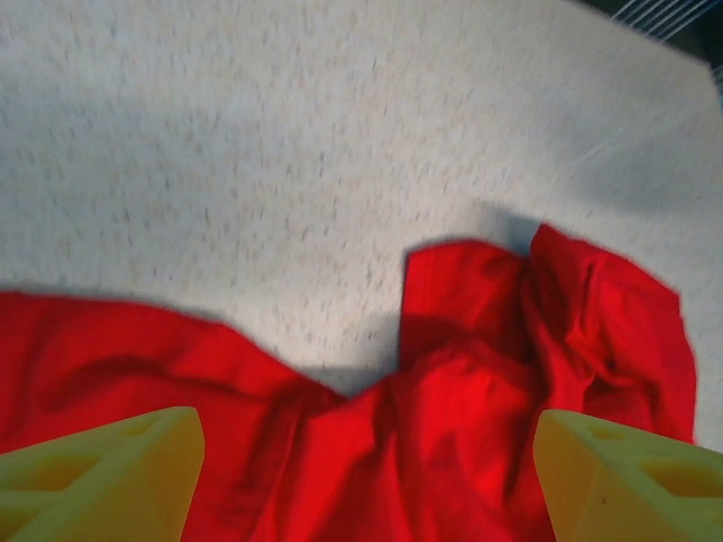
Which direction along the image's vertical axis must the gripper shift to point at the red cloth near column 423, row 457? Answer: Down.
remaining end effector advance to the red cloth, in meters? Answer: 0.085 m.
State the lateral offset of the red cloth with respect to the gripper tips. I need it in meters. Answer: Right: 0.028 m.
